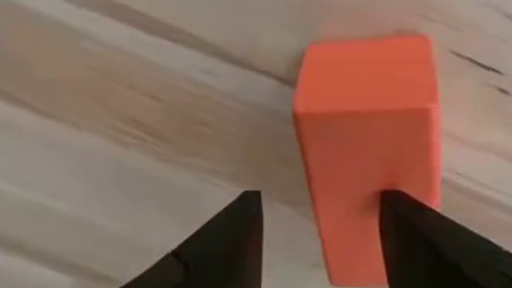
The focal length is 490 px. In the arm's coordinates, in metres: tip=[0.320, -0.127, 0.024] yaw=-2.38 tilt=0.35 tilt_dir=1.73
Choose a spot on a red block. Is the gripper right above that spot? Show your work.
Red block: at (368, 99)
Where the gripper would land: (332, 199)
Offset right in the picture ≈ 0.005 m
Offset up in the picture ≈ 0.024 m
Picture right, in the arm's axes = (cos(yaw), sin(yaw)) = (cos(-2.38), sin(-2.38)) = (-0.724, -0.690)
Picture up, in the arm's axes = (-sin(yaw), cos(yaw)) = (0.690, -0.724)
Move = offset right · picture right + offset up · picture up = 0.005 · (-0.724, -0.690) + 0.024 · (0.690, -0.724) = (0.013, -0.021) m
Target = tip + move = (0.320, -0.127) + (0.013, -0.021) = (0.333, -0.148) m
Distance to move = √(0.013² + (-0.021)²) = 0.025 m
Lined up (within 0.02 m)? 0.025 ≥ 0.02, so no
